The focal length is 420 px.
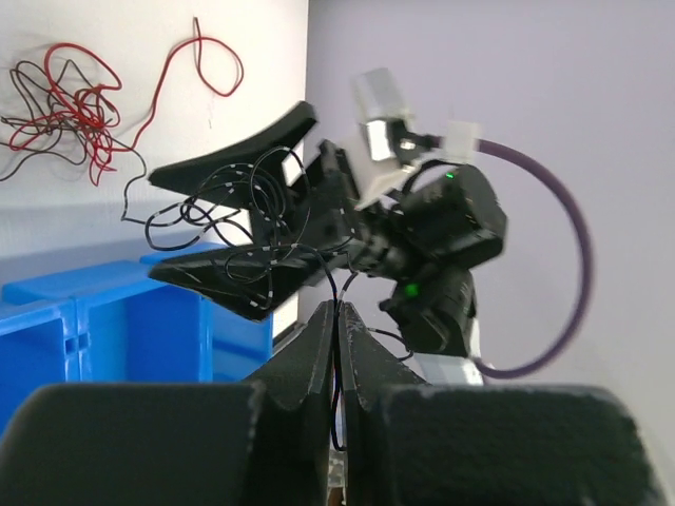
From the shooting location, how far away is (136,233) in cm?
48.7

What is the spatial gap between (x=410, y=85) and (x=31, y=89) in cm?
62.0

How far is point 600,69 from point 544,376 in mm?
570

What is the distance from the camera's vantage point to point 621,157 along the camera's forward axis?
2.263ft

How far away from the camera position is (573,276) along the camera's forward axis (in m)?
0.76

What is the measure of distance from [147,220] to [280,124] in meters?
0.29

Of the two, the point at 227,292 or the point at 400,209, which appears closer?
the point at 227,292

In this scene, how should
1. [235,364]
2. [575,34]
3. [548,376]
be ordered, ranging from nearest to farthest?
[235,364], [575,34], [548,376]

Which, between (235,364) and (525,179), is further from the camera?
(525,179)

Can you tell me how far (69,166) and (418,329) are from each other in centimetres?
36.4

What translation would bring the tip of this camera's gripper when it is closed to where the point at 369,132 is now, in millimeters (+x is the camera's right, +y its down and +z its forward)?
(18, -88, 81)

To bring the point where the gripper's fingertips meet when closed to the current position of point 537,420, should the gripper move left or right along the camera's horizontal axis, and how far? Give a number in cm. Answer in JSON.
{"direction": "right", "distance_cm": 1.7}

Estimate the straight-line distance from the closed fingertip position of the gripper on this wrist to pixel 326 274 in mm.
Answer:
109

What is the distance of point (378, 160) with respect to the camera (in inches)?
9.72

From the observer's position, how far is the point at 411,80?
78.6 cm

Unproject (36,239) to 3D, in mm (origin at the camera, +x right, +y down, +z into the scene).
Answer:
(-283, -18, 381)

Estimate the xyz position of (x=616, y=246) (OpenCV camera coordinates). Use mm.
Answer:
(487, -24, 723)

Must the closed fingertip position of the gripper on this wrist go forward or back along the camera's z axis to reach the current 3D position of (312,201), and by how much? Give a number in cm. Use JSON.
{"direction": "forward", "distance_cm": 12.5}

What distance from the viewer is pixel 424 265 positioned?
339 mm

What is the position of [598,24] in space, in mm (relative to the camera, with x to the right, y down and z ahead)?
(418, -380, 663)

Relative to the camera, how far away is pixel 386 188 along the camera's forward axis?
258 millimetres

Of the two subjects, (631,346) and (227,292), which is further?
(631,346)

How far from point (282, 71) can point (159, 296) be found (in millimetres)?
468

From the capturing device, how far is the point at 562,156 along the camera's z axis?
724mm

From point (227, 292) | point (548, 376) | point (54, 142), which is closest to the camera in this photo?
point (227, 292)

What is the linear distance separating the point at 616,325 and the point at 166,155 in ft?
2.63

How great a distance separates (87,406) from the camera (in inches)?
1.26
